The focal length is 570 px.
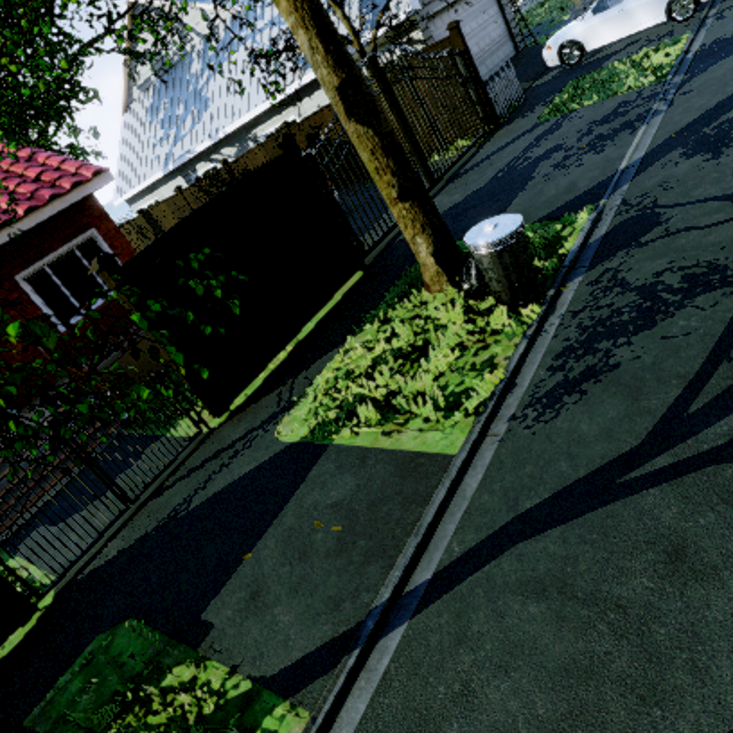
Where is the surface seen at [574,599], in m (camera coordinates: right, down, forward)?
(1.23, 1.38, 3.47)

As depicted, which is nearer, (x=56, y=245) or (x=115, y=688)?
(x=115, y=688)

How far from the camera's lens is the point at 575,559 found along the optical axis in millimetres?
3676

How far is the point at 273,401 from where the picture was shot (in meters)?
7.69

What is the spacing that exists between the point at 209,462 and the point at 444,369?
317 cm

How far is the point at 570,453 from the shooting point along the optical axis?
4.43 meters

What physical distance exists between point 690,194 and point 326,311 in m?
5.44

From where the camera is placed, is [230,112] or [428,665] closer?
[428,665]

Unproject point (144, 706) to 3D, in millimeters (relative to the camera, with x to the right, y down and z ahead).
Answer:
(-1689, 2581, 4406)

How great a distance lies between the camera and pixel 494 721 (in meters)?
3.14

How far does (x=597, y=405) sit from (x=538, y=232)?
141 inches

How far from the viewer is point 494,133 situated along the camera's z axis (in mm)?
14024

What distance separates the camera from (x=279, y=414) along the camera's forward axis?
23.9 ft

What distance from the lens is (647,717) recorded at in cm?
280

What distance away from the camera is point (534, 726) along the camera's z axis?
3.02m

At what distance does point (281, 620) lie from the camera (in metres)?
4.48

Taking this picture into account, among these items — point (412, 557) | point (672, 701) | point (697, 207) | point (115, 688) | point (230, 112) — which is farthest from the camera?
point (230, 112)

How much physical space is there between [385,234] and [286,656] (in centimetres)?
829

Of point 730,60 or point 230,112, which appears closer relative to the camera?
point 730,60

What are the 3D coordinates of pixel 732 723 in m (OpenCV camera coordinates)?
(1.63, 1.59, 2.63)

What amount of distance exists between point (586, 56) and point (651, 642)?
17.2 metres

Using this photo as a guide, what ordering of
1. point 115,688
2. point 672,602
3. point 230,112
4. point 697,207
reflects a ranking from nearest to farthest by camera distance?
1. point 672,602
2. point 115,688
3. point 697,207
4. point 230,112

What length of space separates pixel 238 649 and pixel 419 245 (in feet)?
16.9
